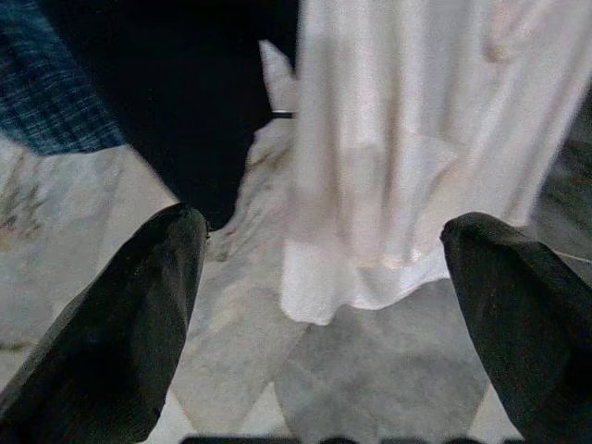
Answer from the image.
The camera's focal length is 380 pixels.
> At what distance from the camera does the spot at <481, 351> appear? Report lengths in centimeters. Return JSON.
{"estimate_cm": 8.4}
> Out of the spot at <16, 89> and the spot at <43, 255>, which one is the farther away? Return JSON.
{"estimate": "spot at <43, 255>"}
> How far off is the spot at <536, 424> from whoever took this picture? Report lengths in centimeters. Return JSON.
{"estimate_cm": 6.5}
> Let me know the depth of the spot at <561, 279>. Report lengths in centimeters. Return JSON.
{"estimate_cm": 6.5}
